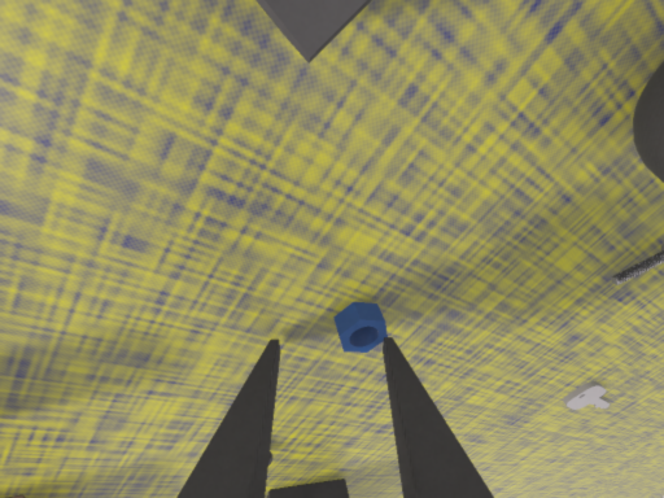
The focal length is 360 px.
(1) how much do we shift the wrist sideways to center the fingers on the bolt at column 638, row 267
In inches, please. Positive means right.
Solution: 4.8
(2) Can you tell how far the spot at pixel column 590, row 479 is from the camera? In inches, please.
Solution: 14.0
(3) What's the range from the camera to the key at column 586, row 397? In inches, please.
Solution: 8.5
